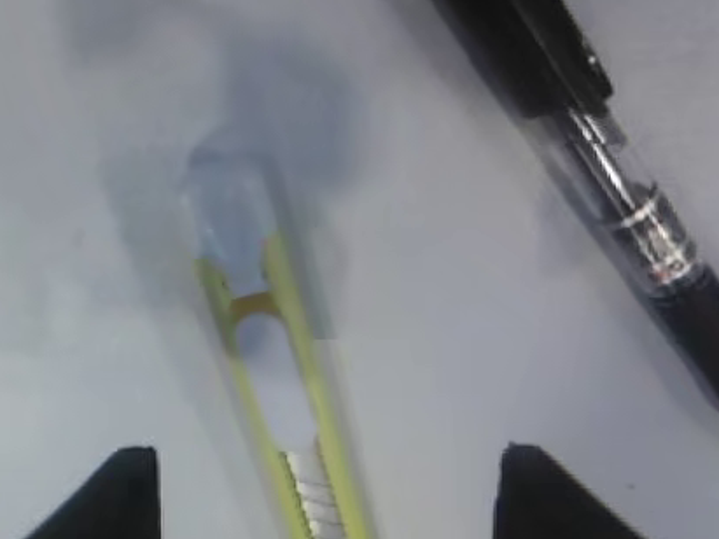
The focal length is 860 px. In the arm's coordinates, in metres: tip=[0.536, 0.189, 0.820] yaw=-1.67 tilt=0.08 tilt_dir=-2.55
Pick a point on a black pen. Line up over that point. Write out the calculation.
Black pen: at (595, 172)
Spot straight below the gripper: (316, 368)
Gap right in the image ≈ 0.046 m
Gap up in the image ≈ 0.036 m
Image right, in the arm's axes = (cos(yaw), sin(yaw)) = (cos(-1.67), sin(-1.67)) = (-0.099, -0.995)
Image up, in the arm's axes = (-sin(yaw), cos(yaw)) = (0.995, -0.099)
Move = gap right · image right + gap up · image up = 0.046 · (-0.099, -0.995) + 0.036 · (0.995, -0.099) = (0.031, -0.049) m
New position = tip + move = (0.536, 0.189) + (0.031, -0.049) = (0.567, 0.140) m
Length of the move = √(0.031² + (-0.049)²) = 0.058 m
Lined up already (within 0.02 m)? 0.058 ≥ 0.02, so no
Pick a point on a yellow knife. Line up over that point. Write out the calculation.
Yellow knife: at (294, 469)
Spot straight below the gripper: (316, 368)
Gap right in the image ≈ -0.004 m
Gap up in the image ≈ -0.023 m
Image right, in the arm's axes = (cos(yaw), sin(yaw)) = (cos(-1.67), sin(-1.67)) = (-0.099, -0.995)
Image up, in the arm's axes = (-sin(yaw), cos(yaw)) = (0.995, -0.099)
Move = gap right · image right + gap up · image up = -0.004 · (-0.099, -0.995) + (-0.023) · (0.995, -0.099) = (-0.022, 0.006) m
New position = tip + move = (0.536, 0.189) + (-0.022, 0.006) = (0.514, 0.195) m
Length of the move = √((-0.022)² + 0.006²) = 0.023 m
Lined up already (within 0.02 m)? 0.023 ≥ 0.02, so no
